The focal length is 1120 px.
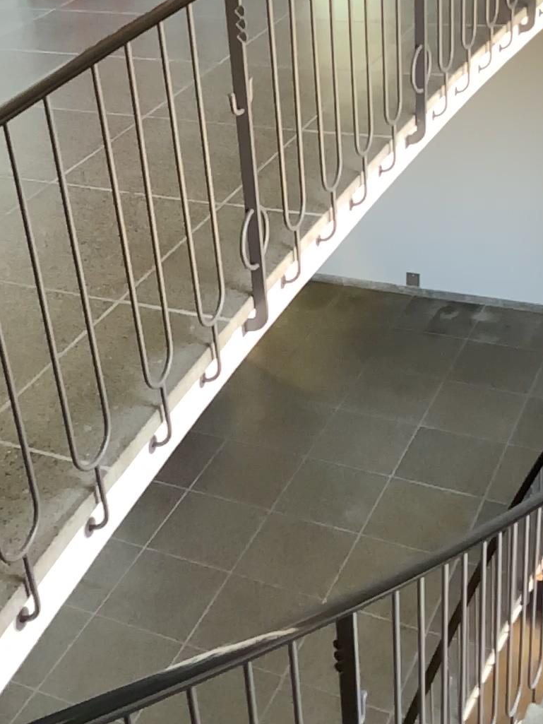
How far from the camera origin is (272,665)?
207 centimetres

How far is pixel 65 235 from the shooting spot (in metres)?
2.17

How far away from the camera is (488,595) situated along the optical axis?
10.9 feet

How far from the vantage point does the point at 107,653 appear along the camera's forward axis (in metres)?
2.66

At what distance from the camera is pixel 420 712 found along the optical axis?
2891 mm

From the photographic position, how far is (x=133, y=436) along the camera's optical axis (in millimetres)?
2679

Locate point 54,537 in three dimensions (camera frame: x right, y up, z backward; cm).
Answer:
(-46, -37, -241)

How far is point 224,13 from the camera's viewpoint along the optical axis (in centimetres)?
269

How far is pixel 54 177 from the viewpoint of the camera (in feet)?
7.29

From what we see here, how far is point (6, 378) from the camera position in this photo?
110 inches
